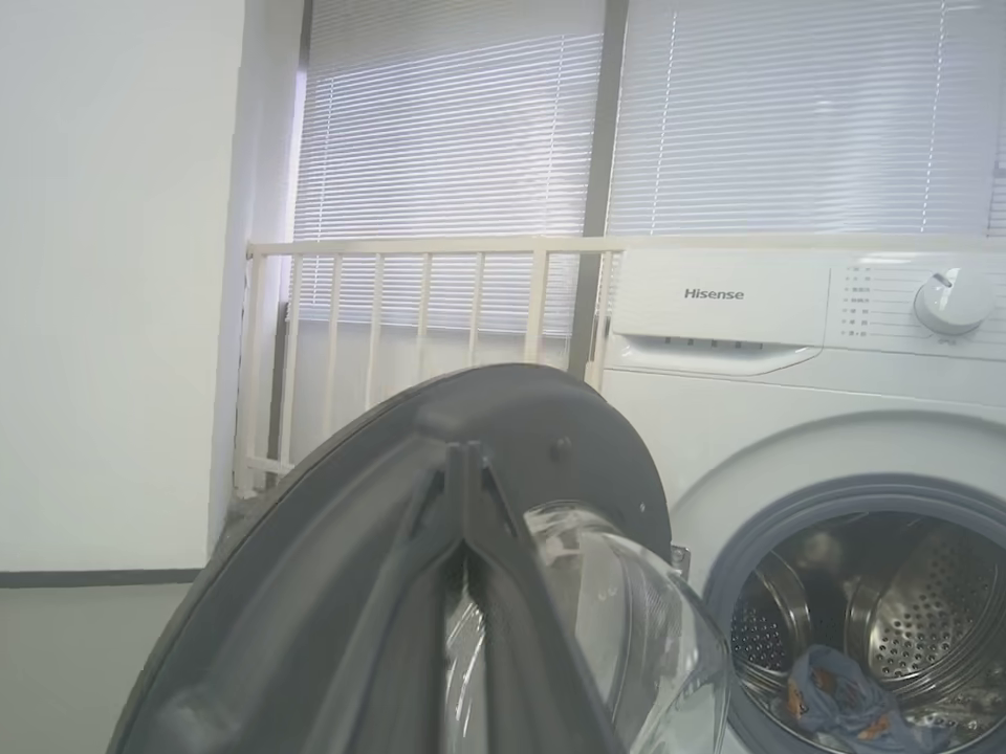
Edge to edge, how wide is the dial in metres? 0.061 m
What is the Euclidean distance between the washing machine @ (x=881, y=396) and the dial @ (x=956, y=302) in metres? 0.097 m
